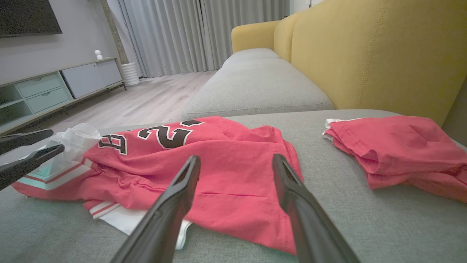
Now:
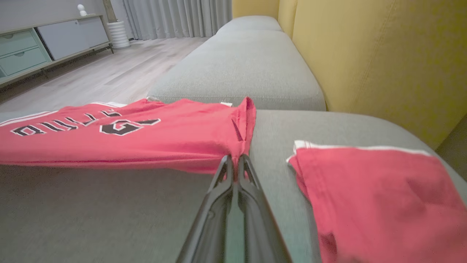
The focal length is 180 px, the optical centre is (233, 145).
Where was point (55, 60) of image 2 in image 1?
[76, 98]
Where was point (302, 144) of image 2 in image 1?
[332, 120]
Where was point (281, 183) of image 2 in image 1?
[323, 147]
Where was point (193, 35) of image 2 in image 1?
[197, 70]
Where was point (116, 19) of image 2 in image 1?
[128, 61]
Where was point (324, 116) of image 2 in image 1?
[339, 111]
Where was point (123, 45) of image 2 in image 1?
[135, 83]
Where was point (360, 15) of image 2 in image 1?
[353, 36]
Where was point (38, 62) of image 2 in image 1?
[61, 101]
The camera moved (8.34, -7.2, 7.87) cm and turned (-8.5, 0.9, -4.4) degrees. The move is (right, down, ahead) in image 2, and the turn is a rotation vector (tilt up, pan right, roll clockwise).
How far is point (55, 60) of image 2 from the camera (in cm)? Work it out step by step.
In image 1: (76, 98)
Lens distortion: too large to triangulate
Depth ≈ 175.9 cm
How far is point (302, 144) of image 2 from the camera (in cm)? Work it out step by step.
In image 1: (332, 120)
Lens distortion: small
With the camera's turn undone = (332, 120) rotated by (8.5, -0.9, 4.4) degrees = (334, 100)
Shift in y = 100 - 144 = -44 px
Pixels from centre = 100 - 145 = -45 px
Depth = (focal length * move down - pixels from centre * move ahead) / shift = (180 * (-7.2) - (-45) * 7.87) / (-44) = (-1296 - (-354.15)) / (-44) = -941.85 / (-44) = 21.4 cm
